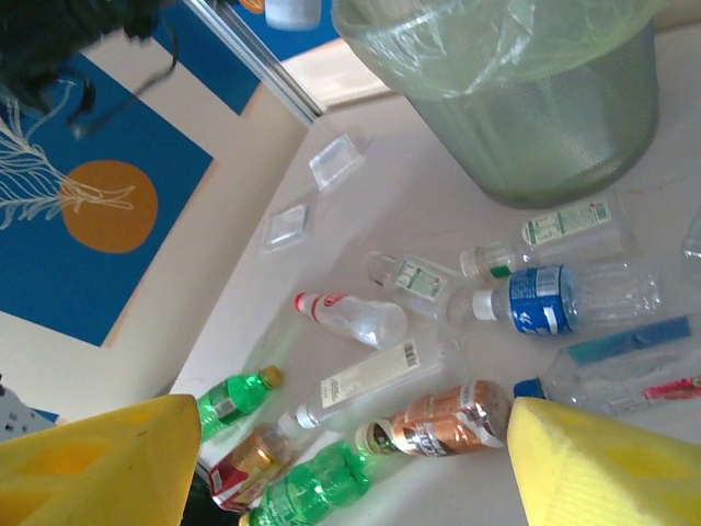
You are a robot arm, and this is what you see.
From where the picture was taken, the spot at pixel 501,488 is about 38 cm away.
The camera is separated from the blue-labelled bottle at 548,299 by 38 cm.
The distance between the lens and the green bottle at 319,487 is 43 cm.
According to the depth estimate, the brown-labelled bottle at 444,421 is 38 cm from the camera.
